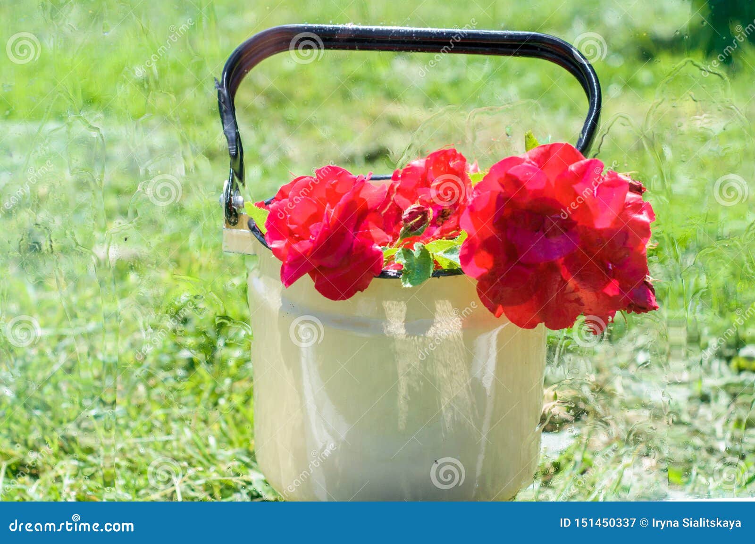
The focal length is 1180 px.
From the viewpoint of this photo, the red rose seen at x=557, y=240 is 60.7 cm away.
The depth of the black metal handle seen at x=390, y=43 is 73.1 cm.
The white enamel bucket seen at x=390, y=337 lies at roughly 65.1 cm from the camera.
Judging by eye, the surface at x=364, y=38 is 72.7 cm from the camera.
The camera sees the surface at x=37, y=434 at a depth of 91.4 cm.
Relative to the camera, the surface at x=56, y=191 sits at a depth of 96.0 cm.
The actual distance between the red rose seen at x=557, y=240 and the black metal handle seen at x=390, y=43 is close to 19.6 cm.
From the lens, the surface at x=715, y=428 is about 91.0 cm away.
